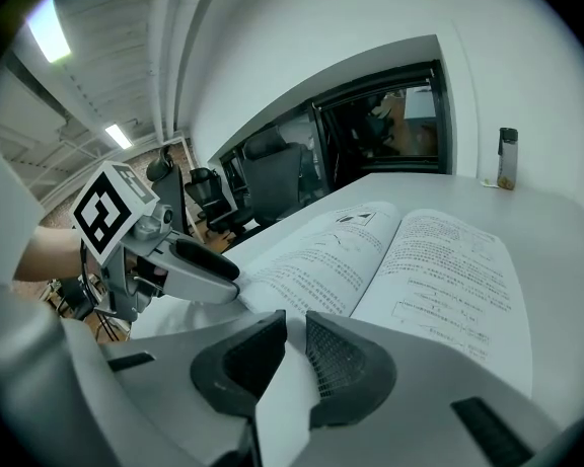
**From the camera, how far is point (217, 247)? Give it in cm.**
The estimated depth of point (217, 247) from the camera is 219.5 cm.

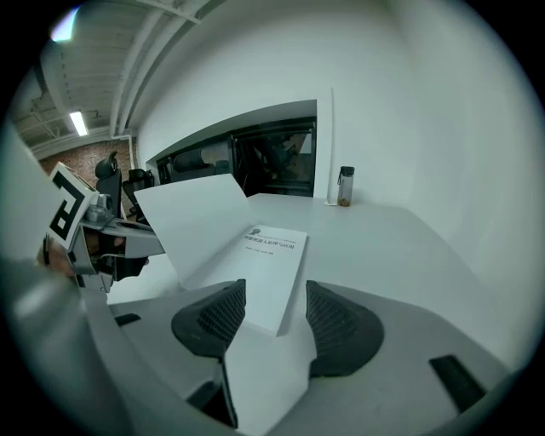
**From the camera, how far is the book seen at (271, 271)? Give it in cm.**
The estimated depth of the book seen at (271, 271) from the camera is 23.5 cm.

